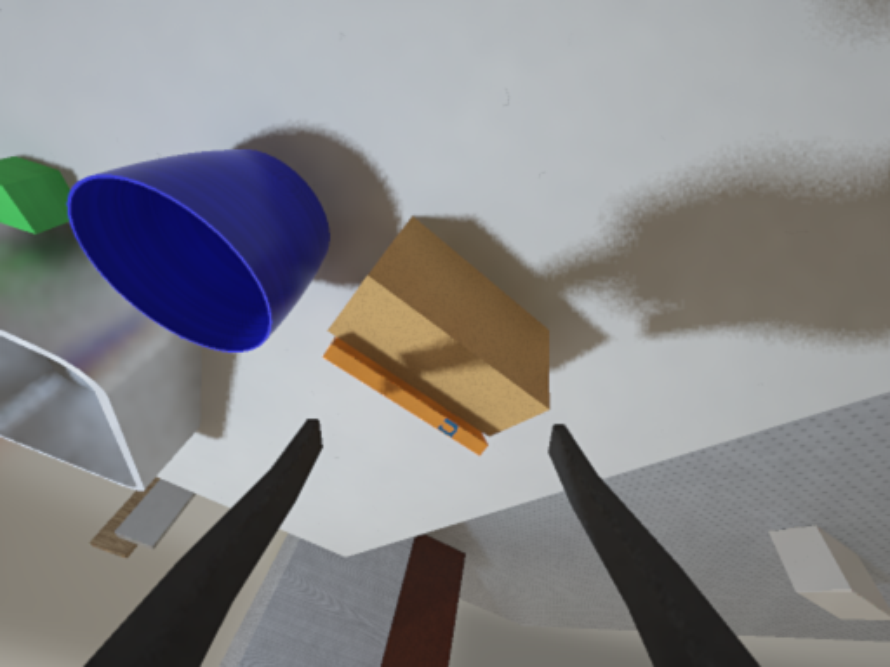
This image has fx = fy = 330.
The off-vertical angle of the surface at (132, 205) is 4 degrees.
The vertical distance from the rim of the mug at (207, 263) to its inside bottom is 7.1 cm.
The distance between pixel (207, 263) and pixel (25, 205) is 12.1 cm.
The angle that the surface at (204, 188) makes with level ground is 88 degrees.
